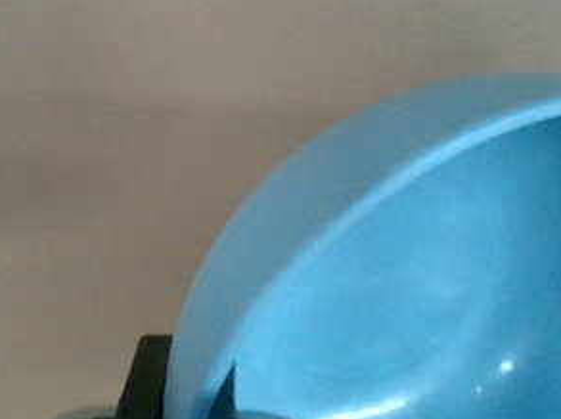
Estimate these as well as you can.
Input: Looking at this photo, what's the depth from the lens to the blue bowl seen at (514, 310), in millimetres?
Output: I'd estimate 199 millimetres.
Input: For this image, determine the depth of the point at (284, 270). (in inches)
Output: About 4.6 inches.
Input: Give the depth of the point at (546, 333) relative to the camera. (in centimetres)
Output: Depth: 19.8 centimetres.
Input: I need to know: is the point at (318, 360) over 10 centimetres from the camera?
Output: yes
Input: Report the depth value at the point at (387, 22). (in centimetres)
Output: About 33.8 centimetres.
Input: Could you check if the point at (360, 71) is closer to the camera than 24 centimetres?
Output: no
